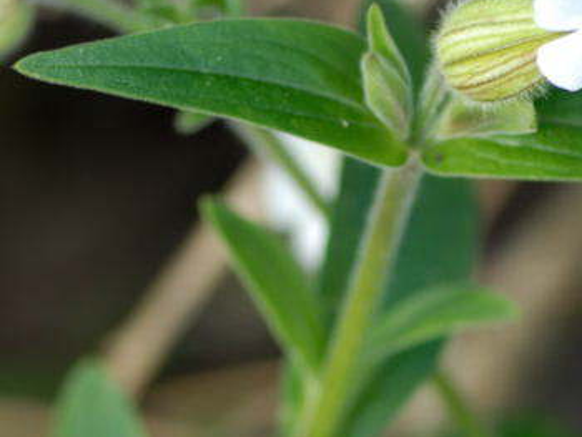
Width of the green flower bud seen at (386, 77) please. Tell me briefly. roughly 0.4 centimetres
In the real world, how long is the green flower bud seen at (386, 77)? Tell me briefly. Somewhere around 1.2 centimetres.
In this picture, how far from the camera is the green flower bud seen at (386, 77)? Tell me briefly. 20.0 centimetres.
